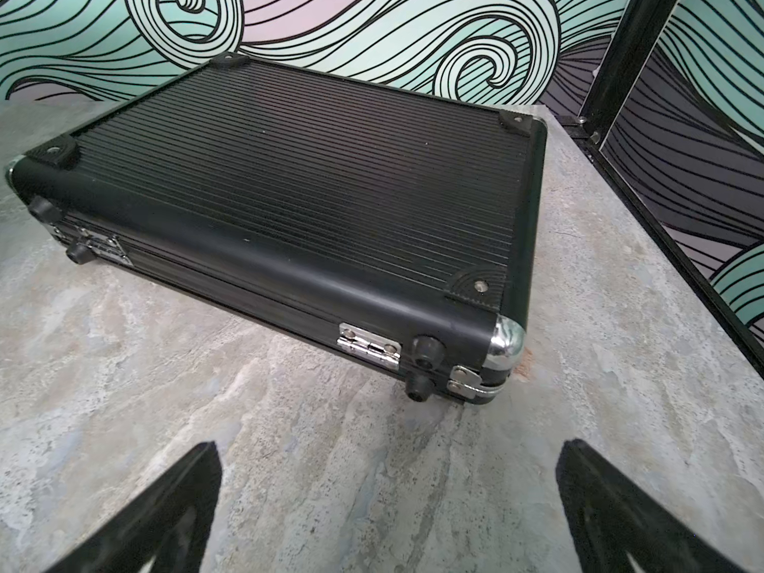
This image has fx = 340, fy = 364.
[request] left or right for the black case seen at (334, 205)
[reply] left
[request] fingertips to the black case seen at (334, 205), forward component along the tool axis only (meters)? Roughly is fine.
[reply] 0.12 meters
